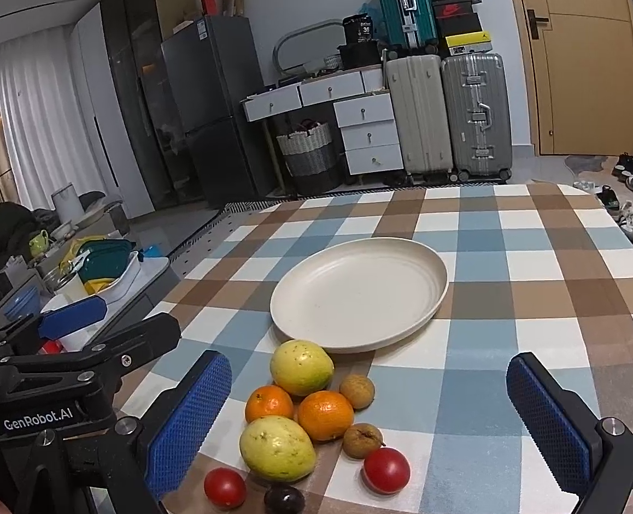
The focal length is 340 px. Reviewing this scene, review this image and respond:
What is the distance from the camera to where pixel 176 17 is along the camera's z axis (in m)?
2.016

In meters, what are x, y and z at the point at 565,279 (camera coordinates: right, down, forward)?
(0.271, 0.024, 0.295)

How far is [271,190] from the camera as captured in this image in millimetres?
2470

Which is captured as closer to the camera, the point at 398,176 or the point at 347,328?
the point at 347,328

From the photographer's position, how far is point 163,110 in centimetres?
242.8

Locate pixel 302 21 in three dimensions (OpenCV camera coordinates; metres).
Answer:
(-0.171, -1.697, 2.000)

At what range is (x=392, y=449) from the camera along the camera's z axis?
0.187 m

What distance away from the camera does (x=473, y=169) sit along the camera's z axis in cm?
169.8

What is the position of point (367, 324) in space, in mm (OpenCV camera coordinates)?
(50, 69, 332)

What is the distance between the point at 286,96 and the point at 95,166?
2516mm

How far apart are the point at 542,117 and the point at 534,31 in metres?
0.613

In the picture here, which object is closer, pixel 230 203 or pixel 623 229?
pixel 623 229

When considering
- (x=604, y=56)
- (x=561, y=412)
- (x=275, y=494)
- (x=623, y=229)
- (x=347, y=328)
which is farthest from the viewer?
(x=604, y=56)

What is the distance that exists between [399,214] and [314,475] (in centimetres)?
43.4

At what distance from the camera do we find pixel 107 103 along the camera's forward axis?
2.561 meters

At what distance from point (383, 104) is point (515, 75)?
3.164ft

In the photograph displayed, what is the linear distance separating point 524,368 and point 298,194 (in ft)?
7.338

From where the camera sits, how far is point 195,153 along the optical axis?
237.5 centimetres

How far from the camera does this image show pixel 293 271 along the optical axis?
1.379ft

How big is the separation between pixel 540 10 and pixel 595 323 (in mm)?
2287

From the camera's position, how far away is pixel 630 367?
175mm

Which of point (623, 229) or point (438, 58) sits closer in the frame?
point (623, 229)

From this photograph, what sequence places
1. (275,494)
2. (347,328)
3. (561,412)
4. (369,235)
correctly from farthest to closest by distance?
(369,235), (347,328), (275,494), (561,412)
